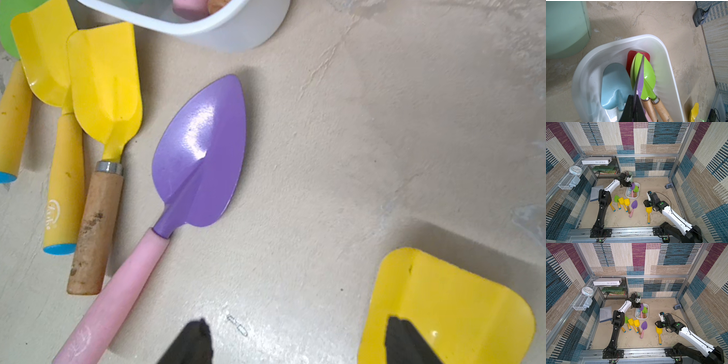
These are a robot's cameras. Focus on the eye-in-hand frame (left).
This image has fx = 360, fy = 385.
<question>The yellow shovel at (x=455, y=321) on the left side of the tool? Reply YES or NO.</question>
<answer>NO</answer>
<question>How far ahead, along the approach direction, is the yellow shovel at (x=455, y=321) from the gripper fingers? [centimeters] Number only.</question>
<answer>6.7</answer>
